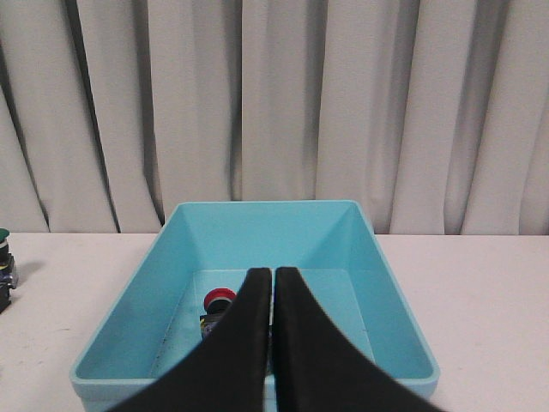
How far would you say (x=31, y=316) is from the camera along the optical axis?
0.50 meters

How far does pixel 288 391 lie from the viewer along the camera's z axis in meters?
0.07

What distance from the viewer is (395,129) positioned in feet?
2.04

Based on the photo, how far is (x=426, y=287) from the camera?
54.5 cm

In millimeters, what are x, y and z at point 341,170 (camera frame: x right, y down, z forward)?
(106, -39, 635)

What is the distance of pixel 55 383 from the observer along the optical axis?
0.40m

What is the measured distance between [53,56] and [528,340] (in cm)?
67.6

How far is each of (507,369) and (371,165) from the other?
1.051 ft

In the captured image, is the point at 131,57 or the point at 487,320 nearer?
the point at 487,320

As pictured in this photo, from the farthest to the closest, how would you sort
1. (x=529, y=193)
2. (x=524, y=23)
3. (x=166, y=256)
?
(x=529, y=193) → (x=524, y=23) → (x=166, y=256)

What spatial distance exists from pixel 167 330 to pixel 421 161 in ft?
1.36

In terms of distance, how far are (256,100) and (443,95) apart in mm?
254

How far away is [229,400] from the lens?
0.06m

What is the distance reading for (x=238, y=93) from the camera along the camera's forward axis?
61.1cm

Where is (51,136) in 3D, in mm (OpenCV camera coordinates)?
(-324, -87, 626)

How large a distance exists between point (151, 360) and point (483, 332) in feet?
1.16

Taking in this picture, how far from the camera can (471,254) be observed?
0.62m

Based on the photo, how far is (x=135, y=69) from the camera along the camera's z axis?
0.59 meters

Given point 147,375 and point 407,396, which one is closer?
point 407,396

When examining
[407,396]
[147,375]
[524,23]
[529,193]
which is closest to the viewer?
[407,396]

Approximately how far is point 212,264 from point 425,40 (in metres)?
0.41

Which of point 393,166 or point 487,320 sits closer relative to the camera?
point 487,320

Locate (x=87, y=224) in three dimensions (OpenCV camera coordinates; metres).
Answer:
(-0.303, 0.047, 0.698)
